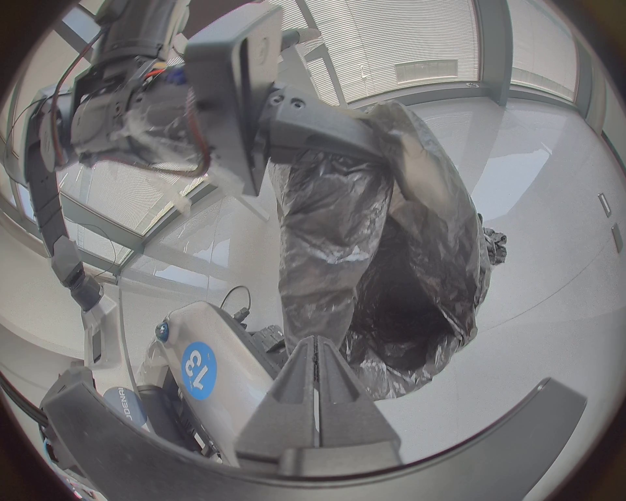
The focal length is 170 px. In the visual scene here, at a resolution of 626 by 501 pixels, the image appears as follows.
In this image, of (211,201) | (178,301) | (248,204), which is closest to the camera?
(248,204)

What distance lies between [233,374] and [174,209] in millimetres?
1275

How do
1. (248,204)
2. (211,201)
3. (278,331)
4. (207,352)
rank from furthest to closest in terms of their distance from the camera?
(211,201)
(248,204)
(278,331)
(207,352)

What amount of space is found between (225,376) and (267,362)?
0.072 meters

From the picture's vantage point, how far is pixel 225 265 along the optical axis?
637 millimetres

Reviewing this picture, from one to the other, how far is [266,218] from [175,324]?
17.87 inches

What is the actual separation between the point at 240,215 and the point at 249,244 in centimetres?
18.5

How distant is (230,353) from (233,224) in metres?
0.604

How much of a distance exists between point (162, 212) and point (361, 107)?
4.855 feet

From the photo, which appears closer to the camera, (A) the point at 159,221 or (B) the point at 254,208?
(B) the point at 254,208

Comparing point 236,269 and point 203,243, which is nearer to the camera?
point 236,269

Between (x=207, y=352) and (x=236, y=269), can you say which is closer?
(x=207, y=352)

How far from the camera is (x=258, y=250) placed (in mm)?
588

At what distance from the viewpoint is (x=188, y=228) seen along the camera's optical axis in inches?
34.95

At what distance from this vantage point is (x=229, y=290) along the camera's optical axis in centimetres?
58.3

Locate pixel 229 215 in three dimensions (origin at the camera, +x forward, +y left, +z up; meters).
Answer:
(0.747, 0.396, 0.169)

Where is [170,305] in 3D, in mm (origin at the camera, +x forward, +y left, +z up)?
(720, 771, -297)

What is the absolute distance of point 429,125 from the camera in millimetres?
483

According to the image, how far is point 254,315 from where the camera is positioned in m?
0.499

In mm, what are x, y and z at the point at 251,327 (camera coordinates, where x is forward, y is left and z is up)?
(490, 195, -244)

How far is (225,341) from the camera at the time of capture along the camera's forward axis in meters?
0.238

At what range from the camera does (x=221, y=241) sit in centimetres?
70.3

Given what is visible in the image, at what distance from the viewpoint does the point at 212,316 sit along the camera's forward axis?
278mm
